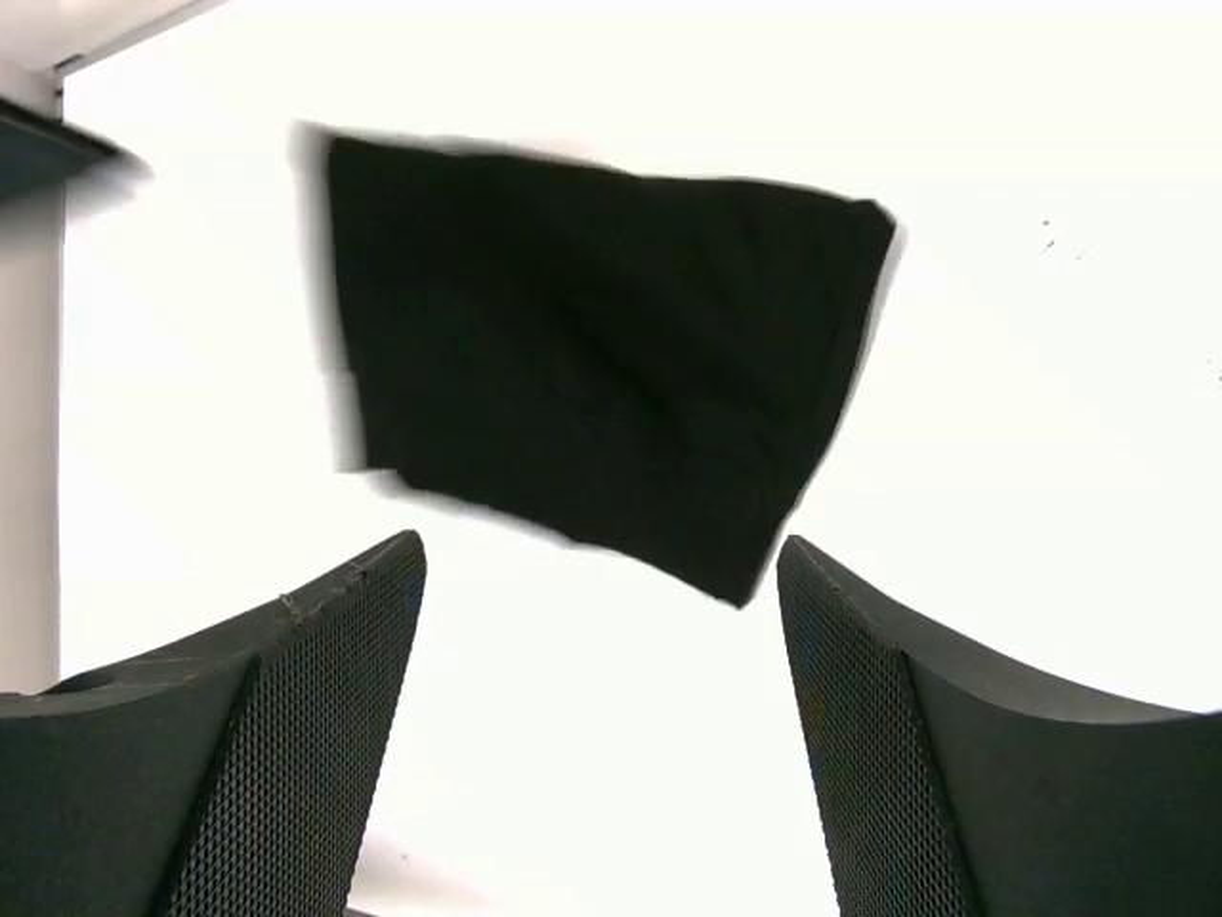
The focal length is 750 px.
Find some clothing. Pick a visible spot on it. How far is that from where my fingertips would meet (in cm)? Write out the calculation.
Where the fingertips would meet: at (598, 549), depth ≈ 14.9 cm
Clothing: at (600, 354), depth ≈ 44.0 cm
Forward = object depth − fingertip depth = 44.0 − 14.9 = 29.1 cm
Right of the fingertips ≈ -1.0 cm
Down from the fingertips ≈ -7.7 cm
Total distance = √(forward² + right² + down²) = √(29.1² + (-1.0)² + (-7.7)²) = 30.1 cm
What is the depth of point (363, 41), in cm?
53.8
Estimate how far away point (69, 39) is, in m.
0.681
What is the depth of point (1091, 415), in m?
0.339
